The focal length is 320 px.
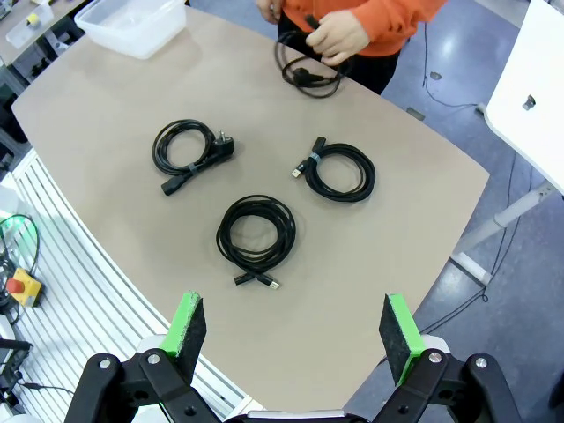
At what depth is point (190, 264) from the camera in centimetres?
51.8

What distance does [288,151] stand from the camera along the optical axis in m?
0.58

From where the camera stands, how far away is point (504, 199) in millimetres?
1488

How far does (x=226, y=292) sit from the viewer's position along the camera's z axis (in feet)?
1.64

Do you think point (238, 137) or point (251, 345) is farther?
point (238, 137)

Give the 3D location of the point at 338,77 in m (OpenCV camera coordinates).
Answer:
(0.120, -0.301, 0.629)

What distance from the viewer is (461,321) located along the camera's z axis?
1.29 metres

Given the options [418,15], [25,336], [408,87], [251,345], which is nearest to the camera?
[251,345]

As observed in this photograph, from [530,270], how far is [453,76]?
1.34 meters

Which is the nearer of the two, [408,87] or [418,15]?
[418,15]

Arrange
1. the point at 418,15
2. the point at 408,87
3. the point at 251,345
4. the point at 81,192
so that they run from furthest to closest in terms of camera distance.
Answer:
the point at 408,87 > the point at 81,192 > the point at 418,15 > the point at 251,345

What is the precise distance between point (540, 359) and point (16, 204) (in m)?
2.37

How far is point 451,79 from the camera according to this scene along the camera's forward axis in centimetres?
179.0

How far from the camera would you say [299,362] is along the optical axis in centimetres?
45.8

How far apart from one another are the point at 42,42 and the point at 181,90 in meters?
2.41

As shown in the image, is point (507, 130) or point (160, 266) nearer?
point (160, 266)

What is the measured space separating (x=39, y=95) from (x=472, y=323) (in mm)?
1943

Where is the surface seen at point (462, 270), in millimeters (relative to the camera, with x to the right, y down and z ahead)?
(871, 253, 1364)

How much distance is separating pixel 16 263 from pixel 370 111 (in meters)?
1.02

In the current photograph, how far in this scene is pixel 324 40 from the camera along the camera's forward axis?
1.691ft

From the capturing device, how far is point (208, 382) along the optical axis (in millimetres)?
583

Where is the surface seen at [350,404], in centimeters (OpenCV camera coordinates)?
(30.0, 82.7, 122.8)

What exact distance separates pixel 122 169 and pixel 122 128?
110 millimetres
